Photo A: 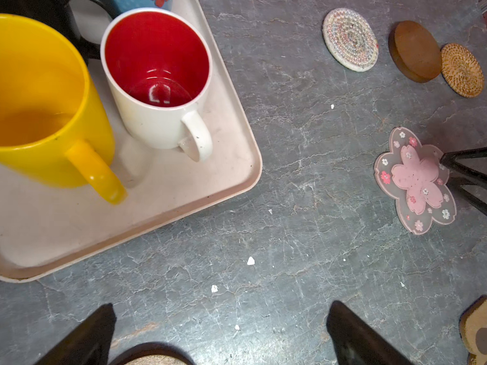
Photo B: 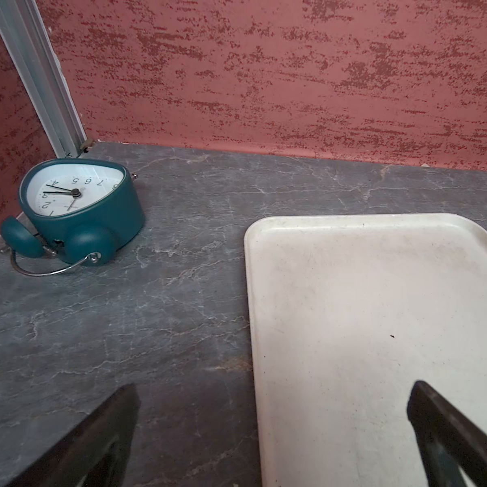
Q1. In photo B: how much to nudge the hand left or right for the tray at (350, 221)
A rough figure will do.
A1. right by 89mm

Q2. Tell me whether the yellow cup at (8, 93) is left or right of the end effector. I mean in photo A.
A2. left

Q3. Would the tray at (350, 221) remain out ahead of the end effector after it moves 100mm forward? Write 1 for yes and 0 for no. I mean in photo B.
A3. 1

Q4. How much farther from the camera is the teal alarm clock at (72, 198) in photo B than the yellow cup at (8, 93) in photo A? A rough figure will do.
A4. 66mm

